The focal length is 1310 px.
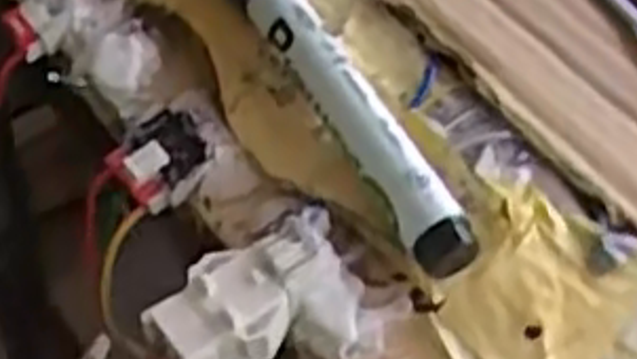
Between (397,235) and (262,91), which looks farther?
(262,91)

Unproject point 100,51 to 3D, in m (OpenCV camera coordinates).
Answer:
(-0.062, -0.036, 0.367)

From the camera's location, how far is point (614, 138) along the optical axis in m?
0.35

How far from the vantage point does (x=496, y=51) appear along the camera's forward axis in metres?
0.37

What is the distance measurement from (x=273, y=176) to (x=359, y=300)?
4.3 cm

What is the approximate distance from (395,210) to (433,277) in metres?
0.02

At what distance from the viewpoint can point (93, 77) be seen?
1.176 feet

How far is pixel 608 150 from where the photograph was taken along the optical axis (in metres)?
0.35

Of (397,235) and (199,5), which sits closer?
(397,235)

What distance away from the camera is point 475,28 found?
37.1 centimetres

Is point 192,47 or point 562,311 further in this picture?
point 192,47

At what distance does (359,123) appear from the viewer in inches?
13.09

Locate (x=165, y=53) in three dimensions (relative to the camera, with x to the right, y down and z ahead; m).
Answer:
(-0.044, -0.036, 0.369)

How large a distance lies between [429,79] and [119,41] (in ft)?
0.29

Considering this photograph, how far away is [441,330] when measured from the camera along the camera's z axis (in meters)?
0.32

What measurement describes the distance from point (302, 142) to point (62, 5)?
8.6cm

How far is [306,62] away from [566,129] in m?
0.07

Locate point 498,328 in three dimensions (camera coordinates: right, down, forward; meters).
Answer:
(0.043, 0.035, 0.317)

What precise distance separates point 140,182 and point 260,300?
53 millimetres

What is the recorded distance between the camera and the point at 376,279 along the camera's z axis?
32.8 centimetres

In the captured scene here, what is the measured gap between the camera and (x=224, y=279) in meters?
0.32
